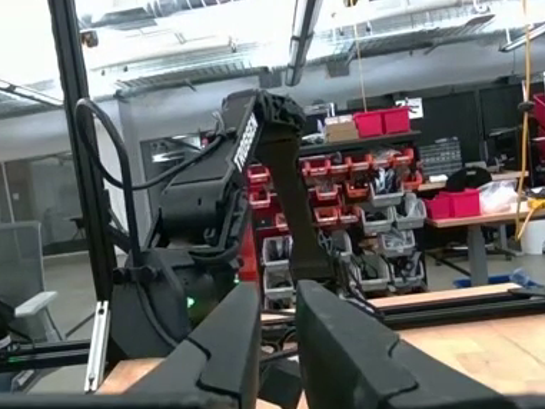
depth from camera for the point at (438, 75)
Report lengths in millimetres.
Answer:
4588 millimetres
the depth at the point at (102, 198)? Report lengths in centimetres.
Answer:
72.7 centimetres
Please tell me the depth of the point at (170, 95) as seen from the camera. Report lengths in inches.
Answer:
182.3 inches
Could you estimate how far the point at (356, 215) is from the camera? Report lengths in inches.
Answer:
89.3 inches
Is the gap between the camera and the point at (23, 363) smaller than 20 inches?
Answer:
No
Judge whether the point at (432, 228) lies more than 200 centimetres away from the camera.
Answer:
Yes
